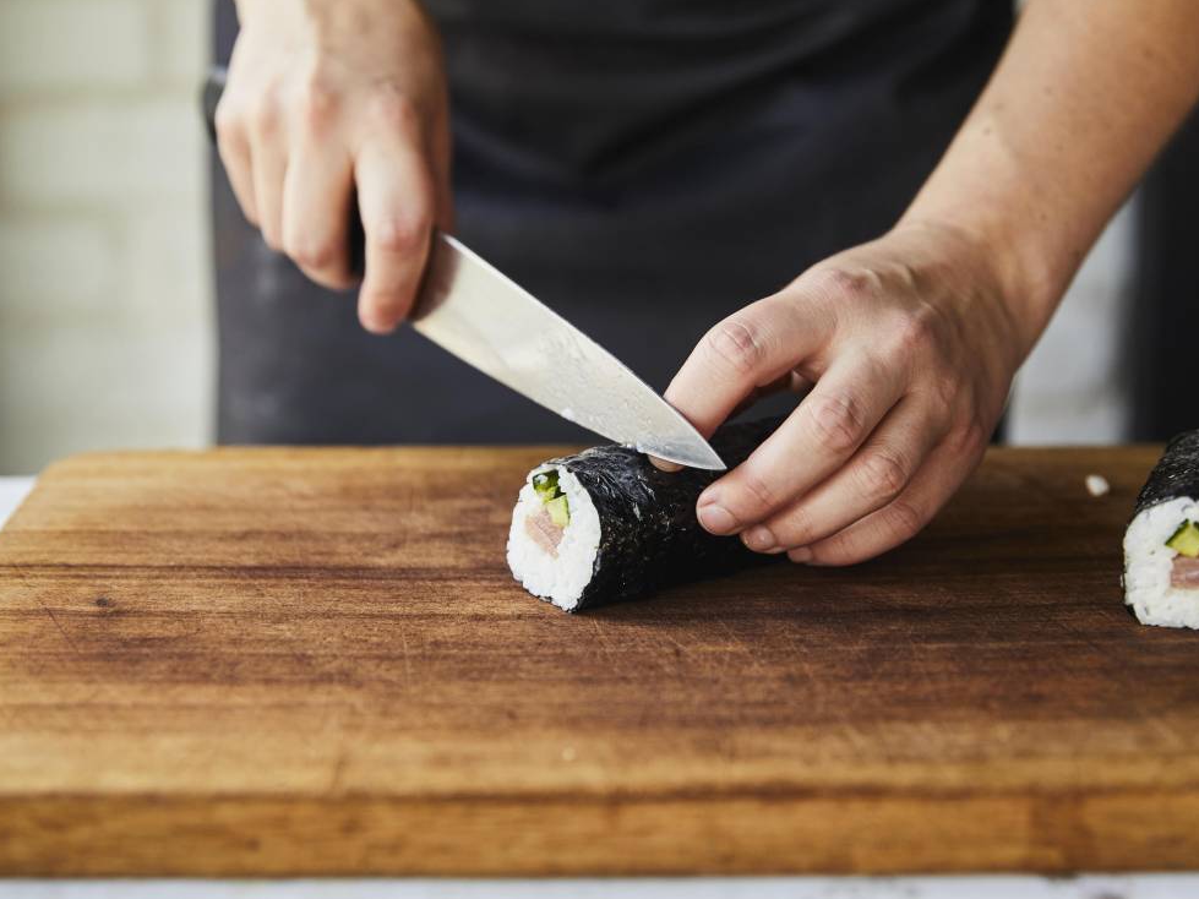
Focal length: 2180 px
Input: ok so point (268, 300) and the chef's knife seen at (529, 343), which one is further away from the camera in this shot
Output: point (268, 300)
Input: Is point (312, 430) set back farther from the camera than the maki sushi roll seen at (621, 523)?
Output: yes
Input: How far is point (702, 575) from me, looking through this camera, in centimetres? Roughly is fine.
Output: 74
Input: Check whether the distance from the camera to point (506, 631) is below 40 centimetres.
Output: no
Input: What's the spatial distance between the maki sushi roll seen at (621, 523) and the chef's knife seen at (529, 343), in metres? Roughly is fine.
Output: 0.09
